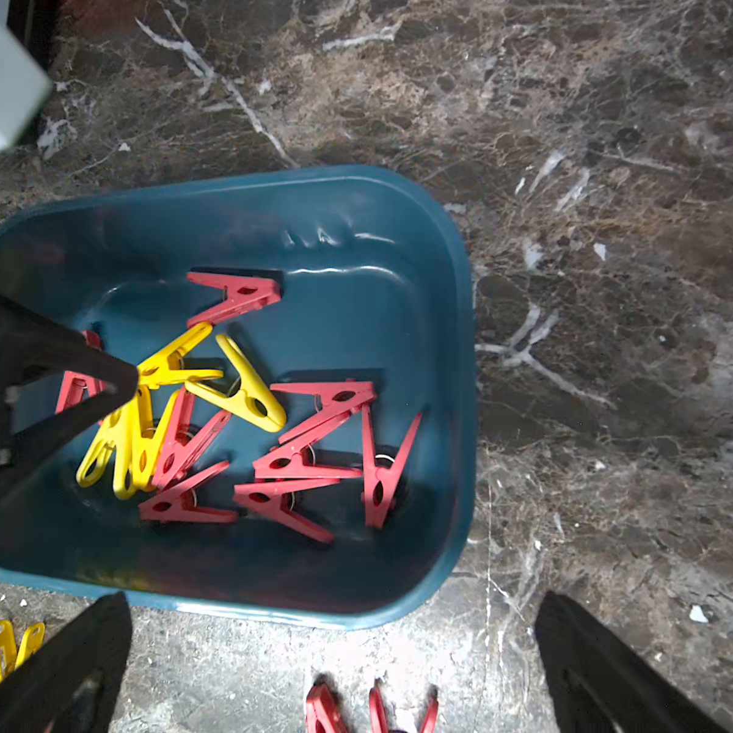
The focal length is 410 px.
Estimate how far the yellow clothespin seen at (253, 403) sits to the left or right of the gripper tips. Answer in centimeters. 4.3 left
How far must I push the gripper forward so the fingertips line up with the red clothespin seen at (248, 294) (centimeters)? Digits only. 16.2
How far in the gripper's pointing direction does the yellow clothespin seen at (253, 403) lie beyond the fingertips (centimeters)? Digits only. 13.0
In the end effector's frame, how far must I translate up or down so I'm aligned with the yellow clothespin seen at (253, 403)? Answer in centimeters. 2.4 down
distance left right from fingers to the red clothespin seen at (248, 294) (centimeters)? 4.7 left
